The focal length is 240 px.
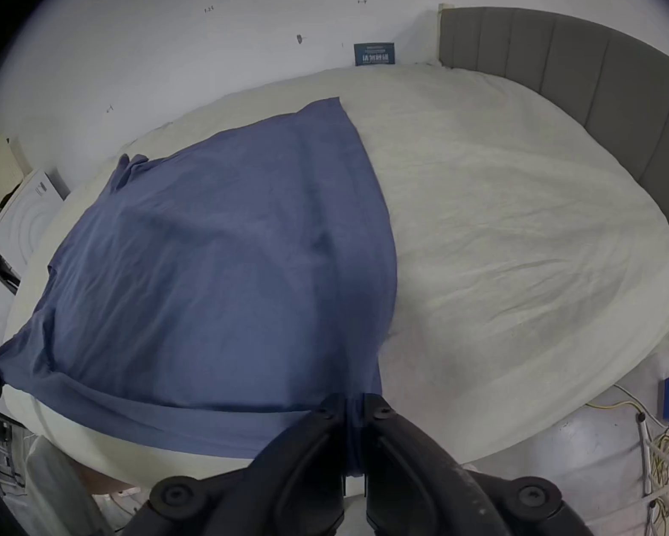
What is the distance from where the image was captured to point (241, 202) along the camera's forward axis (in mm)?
233

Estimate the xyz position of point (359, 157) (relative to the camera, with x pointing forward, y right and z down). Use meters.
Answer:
(0.238, 0.023, -0.116)

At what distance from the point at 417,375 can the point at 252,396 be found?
0.345ft

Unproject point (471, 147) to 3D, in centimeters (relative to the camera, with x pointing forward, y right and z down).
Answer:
(25.2, 16.7, -15.8)

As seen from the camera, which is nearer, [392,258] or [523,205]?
[392,258]

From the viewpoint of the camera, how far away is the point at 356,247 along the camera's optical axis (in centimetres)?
17.0

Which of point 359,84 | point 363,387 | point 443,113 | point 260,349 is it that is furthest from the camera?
point 359,84

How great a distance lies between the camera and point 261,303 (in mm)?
171

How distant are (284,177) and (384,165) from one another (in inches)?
4.20

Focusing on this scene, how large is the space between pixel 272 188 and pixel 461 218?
0.596 feet

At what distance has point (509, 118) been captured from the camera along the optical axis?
0.303 metres

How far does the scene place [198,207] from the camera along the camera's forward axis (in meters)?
0.244

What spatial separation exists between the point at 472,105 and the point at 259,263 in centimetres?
46.4

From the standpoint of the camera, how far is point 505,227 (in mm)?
176

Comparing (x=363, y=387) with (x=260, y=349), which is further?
(x=260, y=349)

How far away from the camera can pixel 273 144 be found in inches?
11.54

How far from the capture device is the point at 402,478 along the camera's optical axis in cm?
5.1

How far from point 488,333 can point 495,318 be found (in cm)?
1.3

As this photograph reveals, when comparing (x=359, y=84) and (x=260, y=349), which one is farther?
(x=359, y=84)

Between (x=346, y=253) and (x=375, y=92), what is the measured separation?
0.457 meters

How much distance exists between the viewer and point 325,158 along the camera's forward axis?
245 millimetres

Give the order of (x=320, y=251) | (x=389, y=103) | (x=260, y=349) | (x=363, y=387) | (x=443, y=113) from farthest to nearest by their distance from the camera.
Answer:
(x=389, y=103) → (x=443, y=113) → (x=320, y=251) → (x=260, y=349) → (x=363, y=387)

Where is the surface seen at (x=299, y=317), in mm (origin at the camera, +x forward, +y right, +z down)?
(158, -24, 32)
